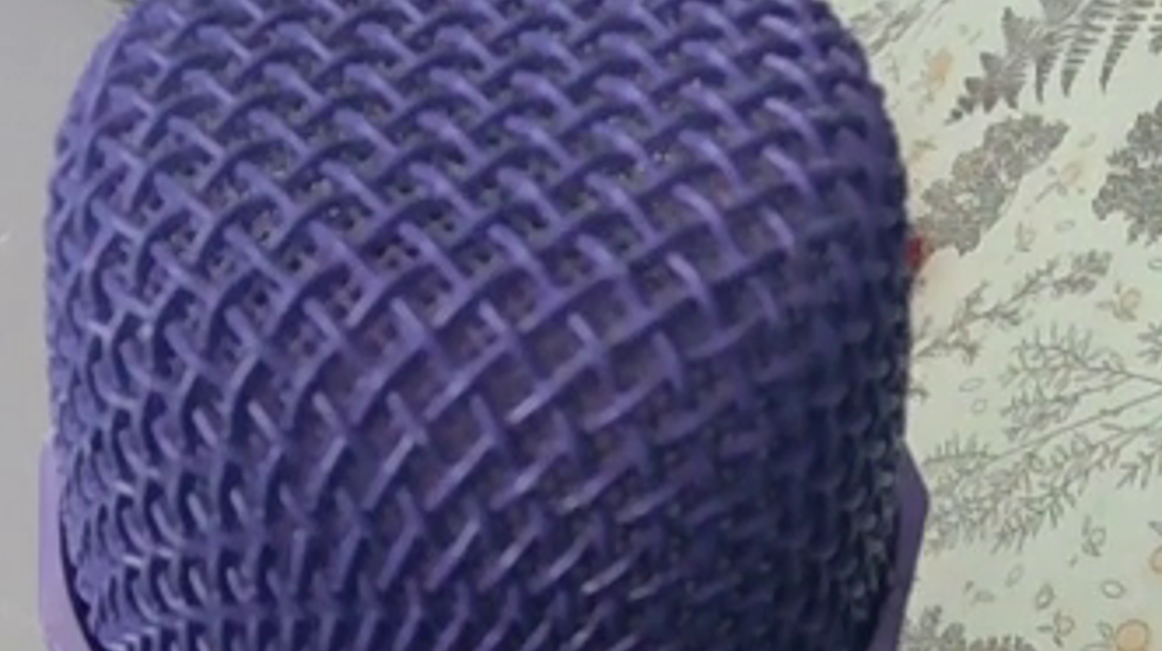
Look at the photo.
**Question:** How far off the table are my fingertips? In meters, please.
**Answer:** 0.268 m

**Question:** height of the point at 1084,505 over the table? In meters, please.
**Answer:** 0.000 m

